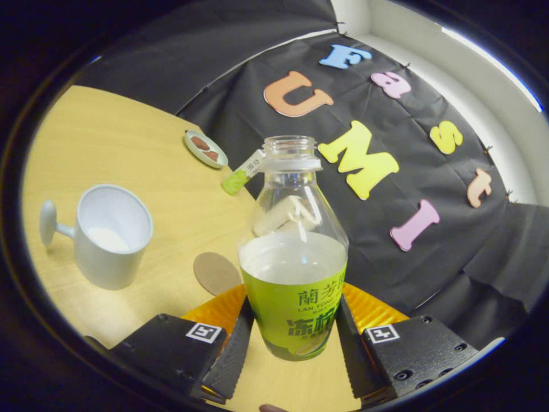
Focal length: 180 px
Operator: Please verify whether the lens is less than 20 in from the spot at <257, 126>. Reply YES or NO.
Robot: NO
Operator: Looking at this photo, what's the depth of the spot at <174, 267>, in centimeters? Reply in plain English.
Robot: The distance between the lens and the spot at <174, 267> is 23.4 cm.
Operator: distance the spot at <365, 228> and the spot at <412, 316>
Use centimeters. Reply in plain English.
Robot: The Euclidean distance from the spot at <365, 228> to the spot at <412, 316> measures 61.8 cm.
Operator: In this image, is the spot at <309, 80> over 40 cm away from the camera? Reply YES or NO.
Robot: YES
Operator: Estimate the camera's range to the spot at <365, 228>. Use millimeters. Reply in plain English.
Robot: In this image, the depth of the spot at <365, 228> is roughly 734 mm.
